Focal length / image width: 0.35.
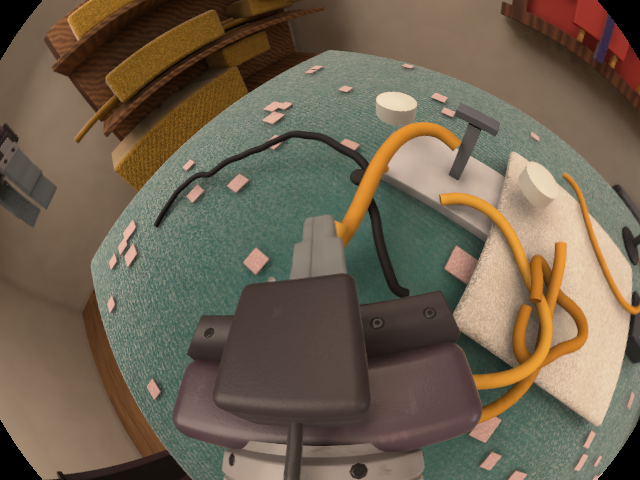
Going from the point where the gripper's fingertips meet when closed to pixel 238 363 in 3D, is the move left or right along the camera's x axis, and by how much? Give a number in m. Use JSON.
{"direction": "left", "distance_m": 0.018}

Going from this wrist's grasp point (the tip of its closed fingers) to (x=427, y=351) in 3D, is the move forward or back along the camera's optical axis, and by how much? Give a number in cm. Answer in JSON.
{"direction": "back", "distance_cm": 10.5}

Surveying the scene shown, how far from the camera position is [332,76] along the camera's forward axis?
17.85 inches

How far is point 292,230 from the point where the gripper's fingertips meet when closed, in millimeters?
122

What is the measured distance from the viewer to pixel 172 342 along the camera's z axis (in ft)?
0.765

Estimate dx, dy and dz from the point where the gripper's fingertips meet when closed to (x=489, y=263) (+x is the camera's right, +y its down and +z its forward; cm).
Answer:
(17.3, 3.0, 2.2)

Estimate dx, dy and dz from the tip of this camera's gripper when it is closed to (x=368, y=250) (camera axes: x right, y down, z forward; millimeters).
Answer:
(54, 17, 90)

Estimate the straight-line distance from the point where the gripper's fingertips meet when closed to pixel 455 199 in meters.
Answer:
0.166

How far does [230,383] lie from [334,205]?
0.259 m

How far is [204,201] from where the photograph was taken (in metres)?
0.328

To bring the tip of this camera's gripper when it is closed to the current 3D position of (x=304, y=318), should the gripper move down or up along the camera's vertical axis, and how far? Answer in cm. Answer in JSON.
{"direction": "down", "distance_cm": 2.3}

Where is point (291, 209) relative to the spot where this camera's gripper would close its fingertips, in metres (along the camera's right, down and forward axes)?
(-0.039, -0.035, 0.131)

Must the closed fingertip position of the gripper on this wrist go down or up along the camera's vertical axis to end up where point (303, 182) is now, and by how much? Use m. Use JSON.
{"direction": "up", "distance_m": 0.076}

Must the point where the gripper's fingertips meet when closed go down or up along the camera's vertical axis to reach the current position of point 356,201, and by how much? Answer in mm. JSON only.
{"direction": "up", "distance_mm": 29}

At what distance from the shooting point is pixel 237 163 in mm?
352

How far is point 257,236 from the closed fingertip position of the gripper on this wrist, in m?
0.147

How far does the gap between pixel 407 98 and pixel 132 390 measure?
58.9cm

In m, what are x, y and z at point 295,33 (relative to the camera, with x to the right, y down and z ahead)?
(-0.252, -2.123, 1.560)

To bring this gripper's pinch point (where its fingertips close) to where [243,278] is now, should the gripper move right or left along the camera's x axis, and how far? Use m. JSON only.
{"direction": "left", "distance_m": 0.095}

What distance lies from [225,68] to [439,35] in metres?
1.435
